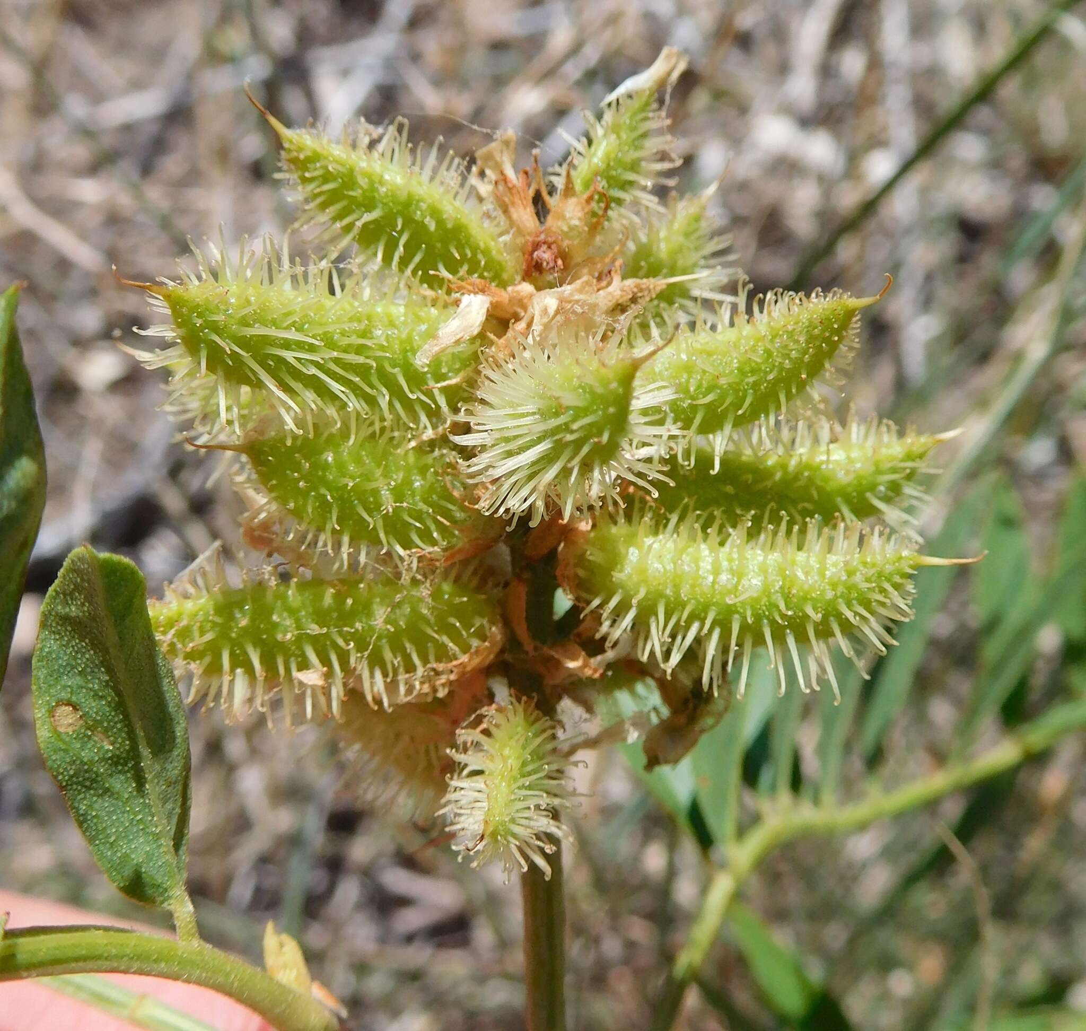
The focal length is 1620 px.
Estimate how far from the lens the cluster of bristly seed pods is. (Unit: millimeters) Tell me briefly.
Around 64mm.
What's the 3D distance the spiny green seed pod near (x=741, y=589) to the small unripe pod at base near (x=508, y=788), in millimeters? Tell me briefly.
Straight line: 12mm.
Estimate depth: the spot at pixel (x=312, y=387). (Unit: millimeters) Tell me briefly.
It's about 67mm away.
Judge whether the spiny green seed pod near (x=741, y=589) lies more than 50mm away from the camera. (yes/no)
yes
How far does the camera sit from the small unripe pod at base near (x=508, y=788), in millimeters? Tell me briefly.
Depth: 65mm.
